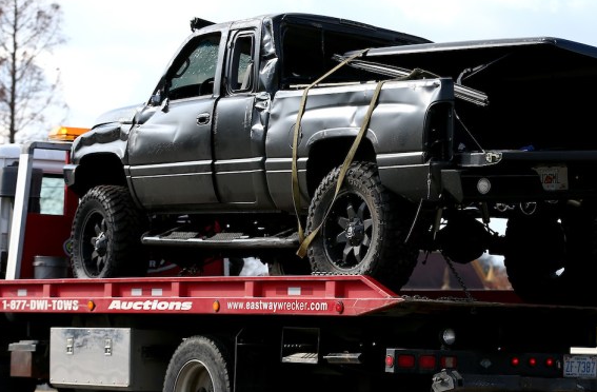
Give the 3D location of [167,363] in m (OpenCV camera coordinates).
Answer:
(-1.13, 1.44, 12.46)

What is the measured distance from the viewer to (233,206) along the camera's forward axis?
38.4 ft

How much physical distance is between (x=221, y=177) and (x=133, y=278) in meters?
1.14

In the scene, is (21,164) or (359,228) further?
(21,164)

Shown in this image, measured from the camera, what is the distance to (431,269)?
203 ft

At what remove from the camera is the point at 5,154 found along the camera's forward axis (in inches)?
580

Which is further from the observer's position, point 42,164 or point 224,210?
point 42,164

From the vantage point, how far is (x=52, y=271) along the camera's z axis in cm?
1442

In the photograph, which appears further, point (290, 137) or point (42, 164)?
point (42, 164)

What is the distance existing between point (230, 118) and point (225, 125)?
74 mm

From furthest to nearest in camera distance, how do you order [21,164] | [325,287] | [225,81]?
[21,164]
[225,81]
[325,287]

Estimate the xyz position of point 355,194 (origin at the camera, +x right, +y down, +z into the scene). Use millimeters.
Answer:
(409, -11, 10411)

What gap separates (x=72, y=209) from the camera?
14703 millimetres

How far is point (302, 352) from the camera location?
10840mm

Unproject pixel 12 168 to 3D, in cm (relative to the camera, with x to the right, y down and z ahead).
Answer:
(-292, -28, 1474)

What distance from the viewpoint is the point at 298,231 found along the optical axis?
10.9m

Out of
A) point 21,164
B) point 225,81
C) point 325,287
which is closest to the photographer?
point 325,287

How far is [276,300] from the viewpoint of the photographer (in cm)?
1045

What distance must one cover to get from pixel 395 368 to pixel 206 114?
307 centimetres

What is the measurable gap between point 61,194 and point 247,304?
14.9ft

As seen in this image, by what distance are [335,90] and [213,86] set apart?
5.12ft

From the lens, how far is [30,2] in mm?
26104

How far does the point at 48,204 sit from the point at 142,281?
3.11 metres
